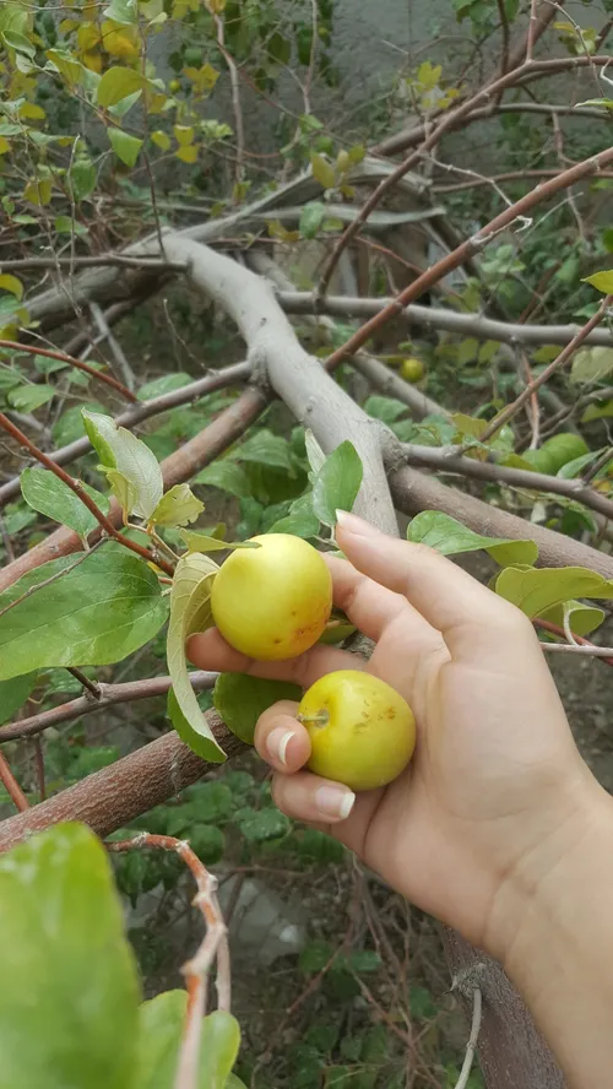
What width must the gripper clear to close on the yellow fruit located at (272, 597)?
=> Approx. 0.040m
What's the 3D distance the green leaf located at (179, 630) to the yellow fruit located at (272, 597)?
=> Approx. 0.030m
